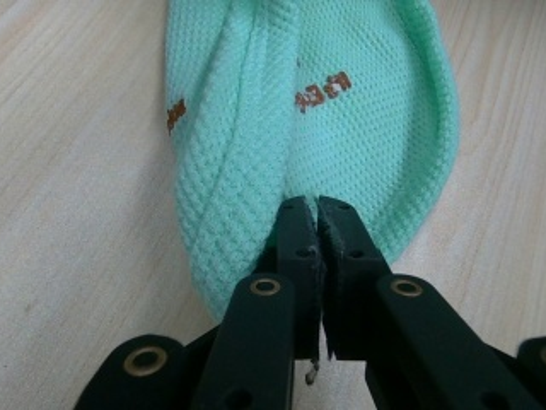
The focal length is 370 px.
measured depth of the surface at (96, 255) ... 4.0 inches
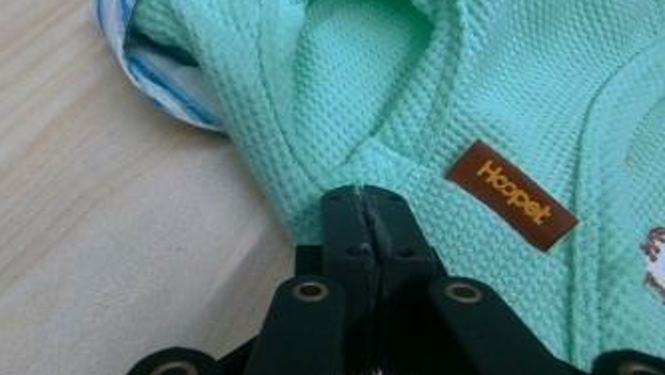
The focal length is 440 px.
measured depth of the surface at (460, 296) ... 2.8 inches
